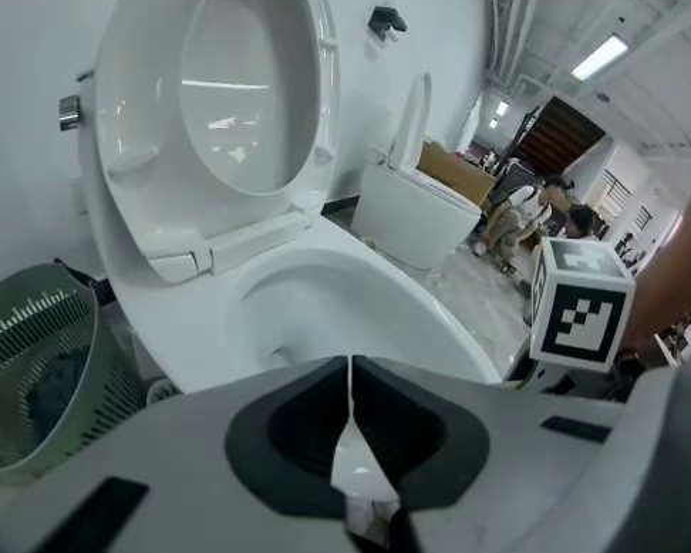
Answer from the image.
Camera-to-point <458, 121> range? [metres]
2.897 metres

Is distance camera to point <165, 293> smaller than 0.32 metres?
Yes

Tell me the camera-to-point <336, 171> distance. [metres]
1.117 metres

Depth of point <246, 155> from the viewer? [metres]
0.264 metres

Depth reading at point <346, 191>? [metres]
1.335 metres

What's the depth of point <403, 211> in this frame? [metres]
1.059 metres

